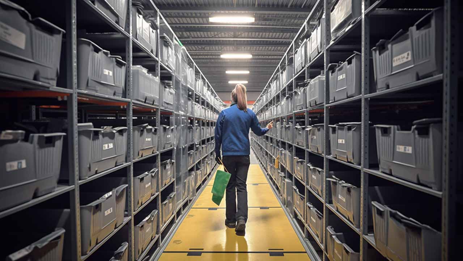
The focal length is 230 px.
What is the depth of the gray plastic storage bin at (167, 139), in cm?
304.9
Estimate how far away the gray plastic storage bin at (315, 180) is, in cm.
258.4
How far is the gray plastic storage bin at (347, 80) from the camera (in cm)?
185.8
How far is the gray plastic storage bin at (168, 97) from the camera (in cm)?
308.4
